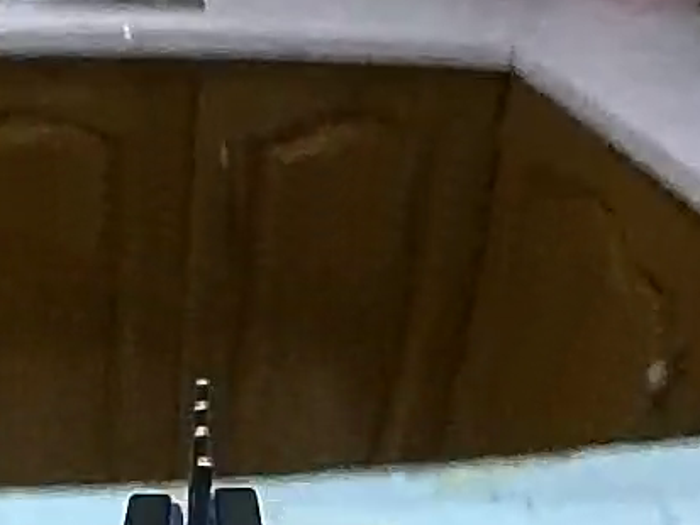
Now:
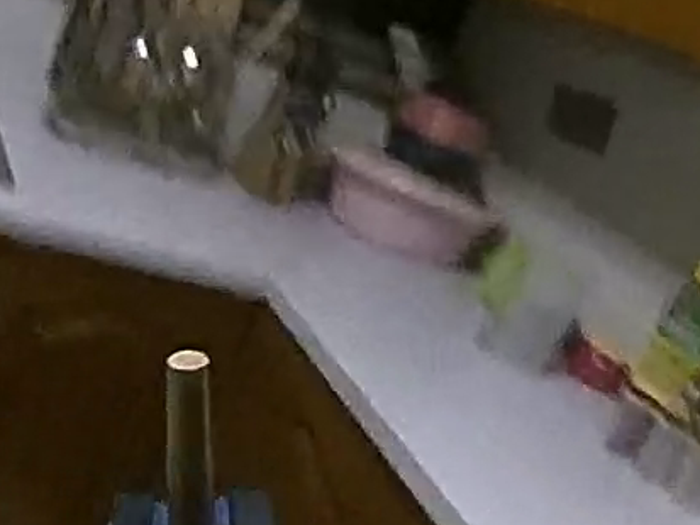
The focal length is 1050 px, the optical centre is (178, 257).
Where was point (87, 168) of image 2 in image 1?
out of view
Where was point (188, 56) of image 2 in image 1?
out of view
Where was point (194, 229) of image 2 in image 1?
[414, 14]
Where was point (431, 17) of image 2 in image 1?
out of view
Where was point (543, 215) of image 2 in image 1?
out of view
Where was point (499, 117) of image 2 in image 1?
out of view
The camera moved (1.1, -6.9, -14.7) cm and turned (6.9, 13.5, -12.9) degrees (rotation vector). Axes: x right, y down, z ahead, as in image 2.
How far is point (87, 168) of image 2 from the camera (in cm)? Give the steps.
In image 1: out of view, so can't triangulate
Depth by eye ≈ 156.3 cm
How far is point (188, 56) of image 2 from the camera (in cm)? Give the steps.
In image 1: out of view, so can't triangulate
Depth by eye ≈ 161.4 cm
